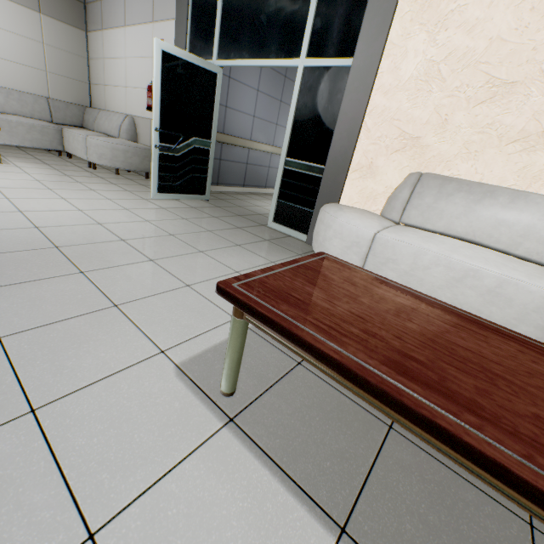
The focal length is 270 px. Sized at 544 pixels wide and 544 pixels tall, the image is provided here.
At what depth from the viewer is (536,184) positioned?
85.9 inches

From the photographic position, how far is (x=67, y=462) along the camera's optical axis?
850 millimetres

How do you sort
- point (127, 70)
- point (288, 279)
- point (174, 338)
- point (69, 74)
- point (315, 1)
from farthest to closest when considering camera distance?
point (69, 74)
point (127, 70)
point (315, 1)
point (174, 338)
point (288, 279)

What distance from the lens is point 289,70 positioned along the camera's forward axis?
244 inches

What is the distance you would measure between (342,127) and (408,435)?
2948 millimetres

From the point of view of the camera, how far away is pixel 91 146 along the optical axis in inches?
203

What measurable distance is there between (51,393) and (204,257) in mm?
1594

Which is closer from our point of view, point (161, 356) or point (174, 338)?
point (161, 356)

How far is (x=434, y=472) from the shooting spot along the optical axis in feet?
3.48

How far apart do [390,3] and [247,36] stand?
1931 millimetres

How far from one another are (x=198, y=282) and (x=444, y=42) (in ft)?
9.61

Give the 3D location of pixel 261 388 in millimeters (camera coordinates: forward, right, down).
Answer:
(1263, -49, 543)

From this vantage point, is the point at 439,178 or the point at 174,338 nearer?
the point at 174,338

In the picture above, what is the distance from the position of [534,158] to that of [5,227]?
4338mm

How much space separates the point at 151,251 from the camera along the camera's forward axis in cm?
241

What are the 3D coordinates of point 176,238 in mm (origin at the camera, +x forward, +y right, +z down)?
(2820, -992, -348)

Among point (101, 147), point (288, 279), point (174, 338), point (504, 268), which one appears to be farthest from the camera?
point (101, 147)

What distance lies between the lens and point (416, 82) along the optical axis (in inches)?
99.8

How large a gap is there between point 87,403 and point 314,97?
3603 mm

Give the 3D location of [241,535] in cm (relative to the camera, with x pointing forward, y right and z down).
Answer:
(77, -9, 75)

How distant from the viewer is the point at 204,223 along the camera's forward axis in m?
3.53

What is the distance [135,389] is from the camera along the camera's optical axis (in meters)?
1.13

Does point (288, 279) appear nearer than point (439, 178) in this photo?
Yes
